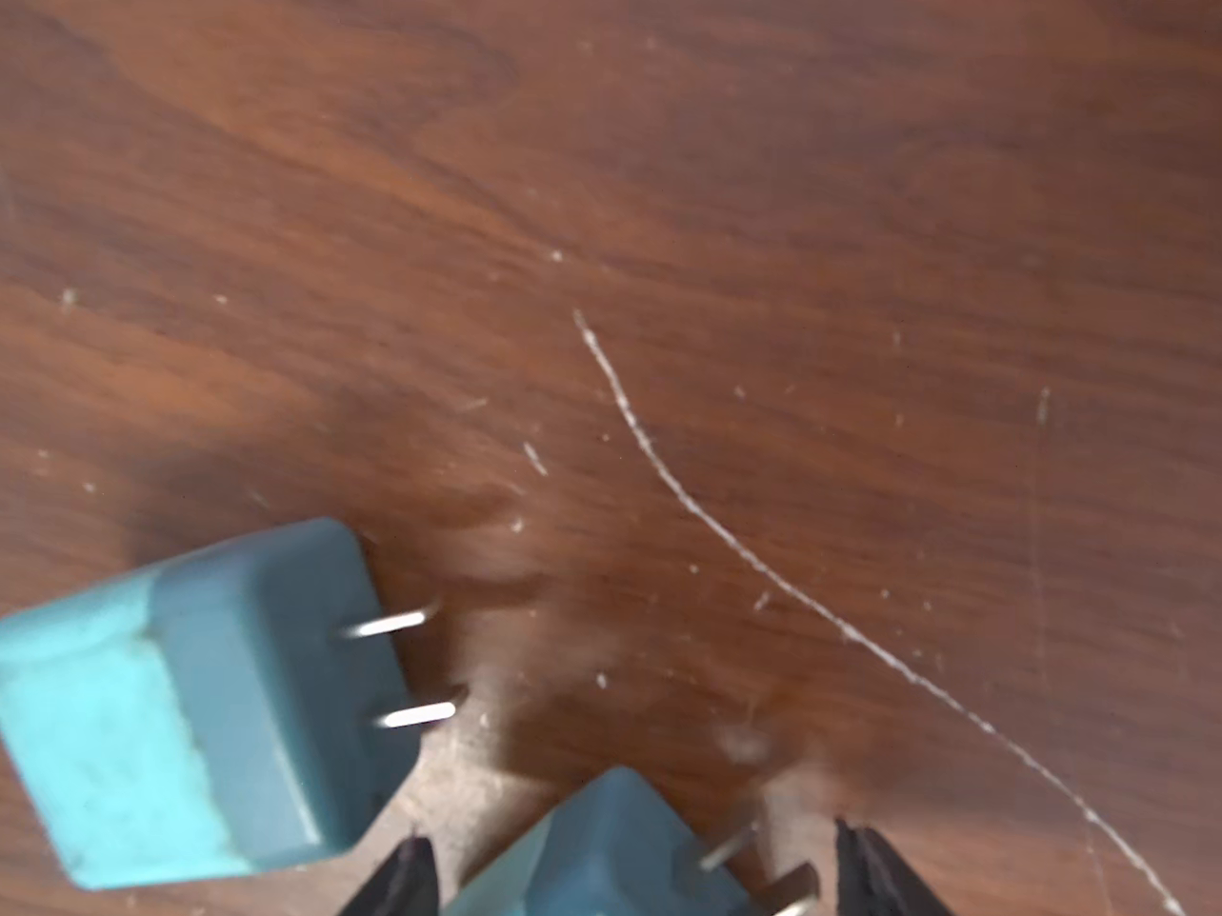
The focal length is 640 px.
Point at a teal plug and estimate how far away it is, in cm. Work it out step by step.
Location: (198, 703)
Endpoints: (173, 559), (273, 868)
Span in the image = sqrt((273 - 173)**2 + (868 - 559)**2) = 325 px
Actual span ~ 3.7 cm
Depth = focal length * actual span / span in the image = 640 * 3.7 / 325 = 7.3 cm
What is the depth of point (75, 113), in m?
0.090
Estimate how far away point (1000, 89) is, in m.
0.076
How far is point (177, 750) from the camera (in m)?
0.077
